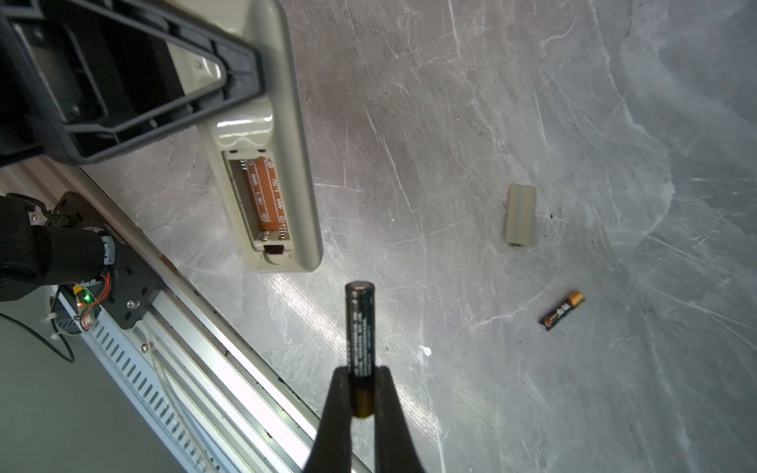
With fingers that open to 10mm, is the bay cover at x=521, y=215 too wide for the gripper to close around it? yes
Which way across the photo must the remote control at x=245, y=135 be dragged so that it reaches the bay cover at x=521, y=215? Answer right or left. right
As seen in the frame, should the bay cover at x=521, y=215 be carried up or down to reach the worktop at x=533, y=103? up
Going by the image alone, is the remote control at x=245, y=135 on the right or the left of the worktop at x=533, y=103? left
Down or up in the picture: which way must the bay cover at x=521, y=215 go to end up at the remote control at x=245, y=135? up
